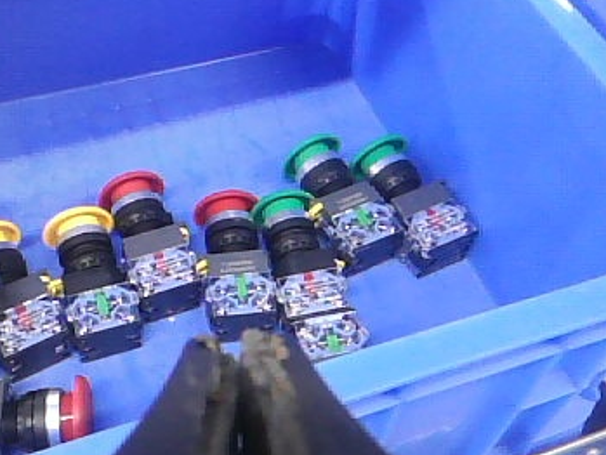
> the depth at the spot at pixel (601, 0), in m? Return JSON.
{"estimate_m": 0.418}
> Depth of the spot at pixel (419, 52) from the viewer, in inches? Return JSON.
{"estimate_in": 19.0}
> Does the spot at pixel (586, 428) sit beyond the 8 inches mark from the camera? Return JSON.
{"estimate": true}
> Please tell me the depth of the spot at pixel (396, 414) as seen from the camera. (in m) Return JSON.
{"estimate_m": 0.300}
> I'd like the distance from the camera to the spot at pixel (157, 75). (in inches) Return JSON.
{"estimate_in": 21.8}
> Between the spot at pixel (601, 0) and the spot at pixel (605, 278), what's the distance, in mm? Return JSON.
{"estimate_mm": 180}
